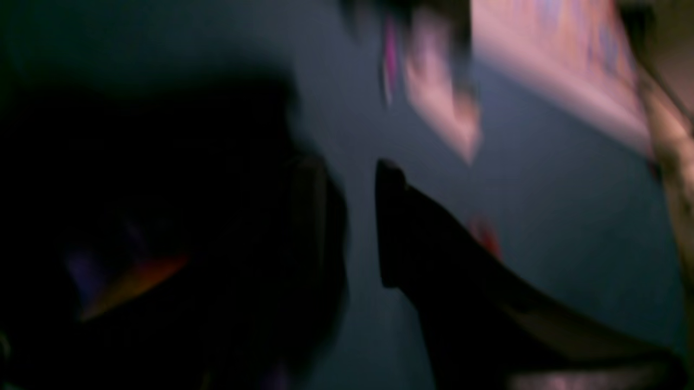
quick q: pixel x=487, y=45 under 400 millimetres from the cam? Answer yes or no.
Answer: No.
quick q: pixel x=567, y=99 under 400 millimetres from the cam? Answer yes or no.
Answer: No.
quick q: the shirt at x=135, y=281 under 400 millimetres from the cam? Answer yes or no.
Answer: Yes.
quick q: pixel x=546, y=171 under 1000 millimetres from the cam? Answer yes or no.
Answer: Yes.
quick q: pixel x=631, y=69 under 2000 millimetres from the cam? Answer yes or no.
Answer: Yes.
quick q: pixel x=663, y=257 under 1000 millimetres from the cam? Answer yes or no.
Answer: Yes.
